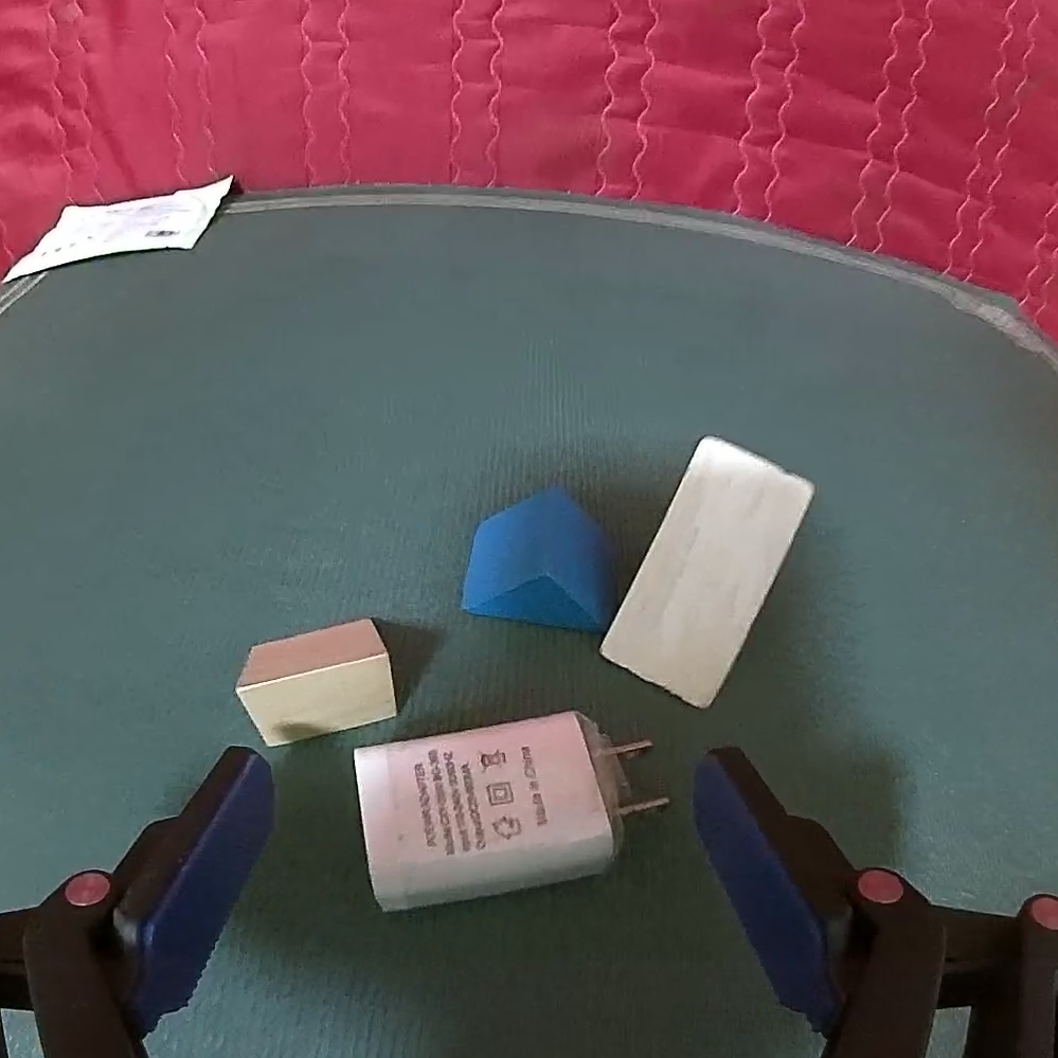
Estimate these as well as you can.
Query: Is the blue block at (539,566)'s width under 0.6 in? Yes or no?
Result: No
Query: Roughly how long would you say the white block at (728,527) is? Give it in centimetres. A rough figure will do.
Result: 6 cm
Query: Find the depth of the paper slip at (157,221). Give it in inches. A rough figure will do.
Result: 13 in
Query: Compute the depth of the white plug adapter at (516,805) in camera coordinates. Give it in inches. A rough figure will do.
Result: 4 in
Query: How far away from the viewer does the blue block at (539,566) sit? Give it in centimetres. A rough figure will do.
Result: 15 cm
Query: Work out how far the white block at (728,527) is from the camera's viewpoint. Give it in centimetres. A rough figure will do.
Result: 14 cm
